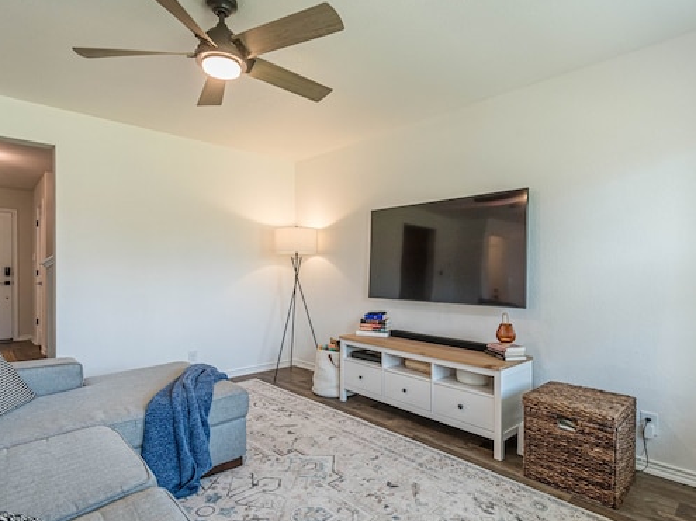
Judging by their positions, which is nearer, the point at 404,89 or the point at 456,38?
the point at 456,38

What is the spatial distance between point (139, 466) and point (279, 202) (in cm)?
359

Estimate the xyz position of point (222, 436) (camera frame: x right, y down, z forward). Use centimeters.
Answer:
(-71, 99, 227)

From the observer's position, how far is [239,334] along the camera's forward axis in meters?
4.45

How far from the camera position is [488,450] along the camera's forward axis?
2589 millimetres

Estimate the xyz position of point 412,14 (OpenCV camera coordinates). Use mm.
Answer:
(331, -1259, 2127)

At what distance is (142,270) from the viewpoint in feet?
12.5

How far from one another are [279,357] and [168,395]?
251 centimetres

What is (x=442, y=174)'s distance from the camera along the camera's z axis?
342 cm

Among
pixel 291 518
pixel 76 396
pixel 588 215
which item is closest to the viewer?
pixel 291 518

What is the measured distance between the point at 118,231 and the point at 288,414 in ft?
7.33

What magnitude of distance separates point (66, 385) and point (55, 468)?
1.06 meters

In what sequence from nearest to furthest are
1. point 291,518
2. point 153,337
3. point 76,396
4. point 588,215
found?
point 291,518
point 76,396
point 588,215
point 153,337

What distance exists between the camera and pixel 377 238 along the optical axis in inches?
151

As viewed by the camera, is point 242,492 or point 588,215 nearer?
point 242,492

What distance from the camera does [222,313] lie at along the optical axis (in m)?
4.34

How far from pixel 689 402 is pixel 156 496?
2635mm

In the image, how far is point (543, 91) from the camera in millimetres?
2820

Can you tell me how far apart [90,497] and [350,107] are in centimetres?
294

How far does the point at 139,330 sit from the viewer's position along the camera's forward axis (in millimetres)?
3770

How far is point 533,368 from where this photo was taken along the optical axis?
2.79 m

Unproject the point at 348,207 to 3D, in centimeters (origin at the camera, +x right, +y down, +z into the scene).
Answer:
(0, -55, 425)

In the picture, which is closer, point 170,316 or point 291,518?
point 291,518
